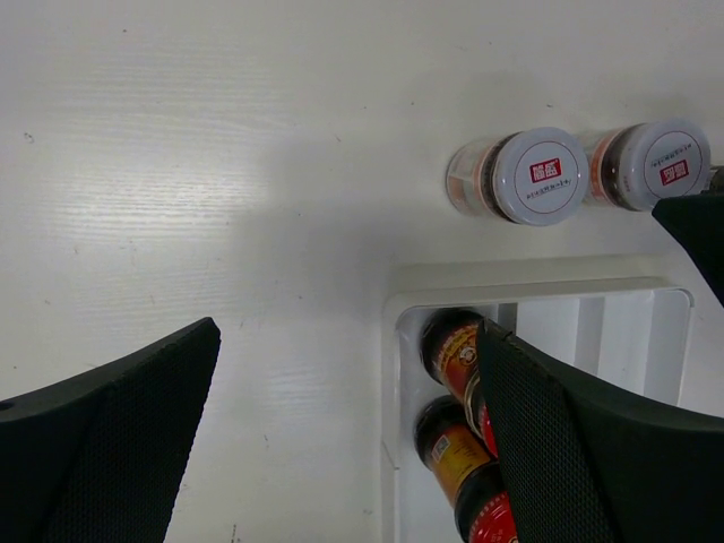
To grasp the white-lidded jar at (526,178), what opening width is needed in cm? Round it. Number only. 5
Roughly how long would you say the white-lidded jar at (526,178) is in cm? Round it. Number only. 10
Estimate depth: the white tray. Use cm. Round it. Number only. 41
